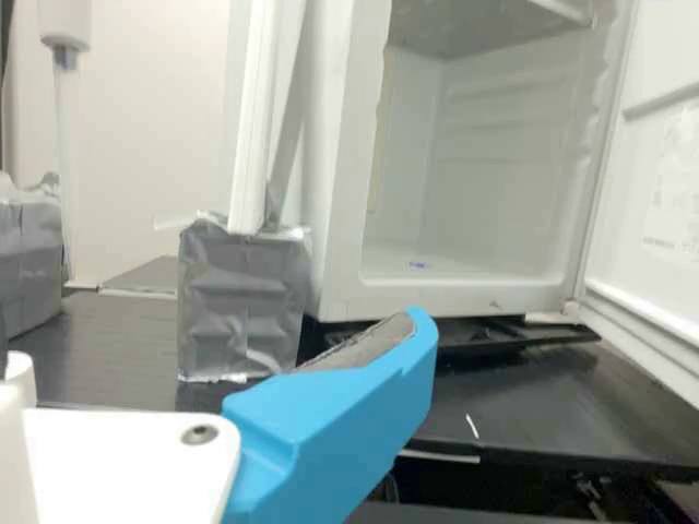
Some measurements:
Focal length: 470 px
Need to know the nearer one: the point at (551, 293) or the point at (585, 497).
the point at (585, 497)
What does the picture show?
A blue gripper finger is in front of an empty white fridge-like cabinet with its door open, standing on a black surface near blocks wrapped in silver tape.
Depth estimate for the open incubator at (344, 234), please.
roughly 38 cm
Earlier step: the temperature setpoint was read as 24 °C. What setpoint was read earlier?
The setpoint read earlier was 24 °C.
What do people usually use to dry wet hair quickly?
A hair dryer
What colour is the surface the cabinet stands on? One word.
Black
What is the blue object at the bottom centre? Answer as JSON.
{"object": "gripper finger"}
